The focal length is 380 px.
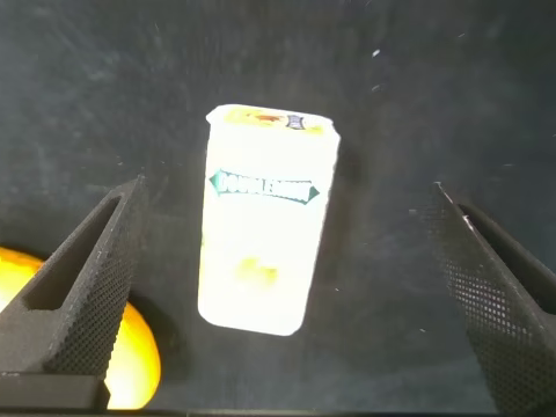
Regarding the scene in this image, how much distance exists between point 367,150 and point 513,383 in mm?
95

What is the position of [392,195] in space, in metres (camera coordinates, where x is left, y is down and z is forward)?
(-0.048, -0.006, 0.161)

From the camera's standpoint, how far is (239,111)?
135 millimetres

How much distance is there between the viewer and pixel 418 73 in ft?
0.467

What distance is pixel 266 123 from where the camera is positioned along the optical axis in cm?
12.2

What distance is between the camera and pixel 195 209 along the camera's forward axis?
16.8cm

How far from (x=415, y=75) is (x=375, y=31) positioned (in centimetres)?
2.2

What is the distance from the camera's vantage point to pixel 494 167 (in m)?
0.155

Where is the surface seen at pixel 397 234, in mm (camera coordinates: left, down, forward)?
(-52, 11, 168)

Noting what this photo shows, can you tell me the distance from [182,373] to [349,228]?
0.126 m

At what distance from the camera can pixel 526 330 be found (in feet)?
0.262

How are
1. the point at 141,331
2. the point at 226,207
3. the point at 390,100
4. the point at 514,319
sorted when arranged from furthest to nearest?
the point at 141,331, the point at 390,100, the point at 226,207, the point at 514,319

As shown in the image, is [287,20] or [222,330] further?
[222,330]

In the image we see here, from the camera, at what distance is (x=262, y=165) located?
0.118 metres

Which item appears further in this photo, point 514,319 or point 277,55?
point 277,55

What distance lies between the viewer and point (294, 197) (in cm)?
12.2
